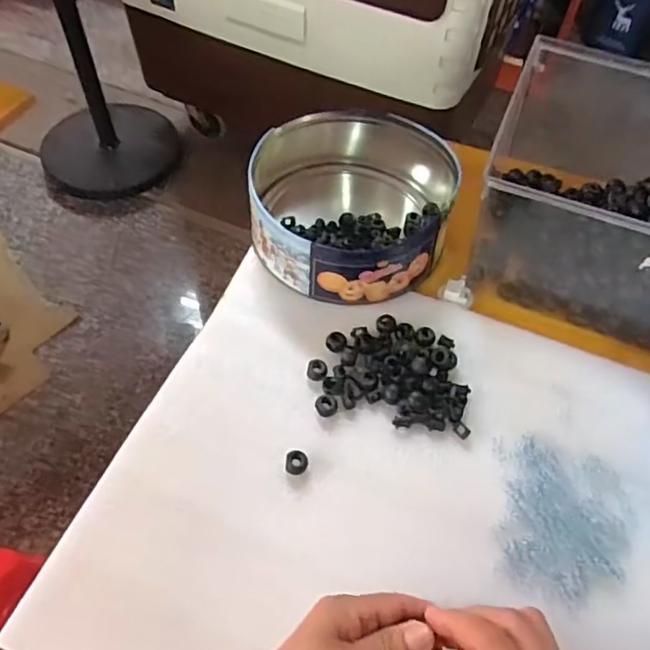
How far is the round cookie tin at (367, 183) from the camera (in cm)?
53.7
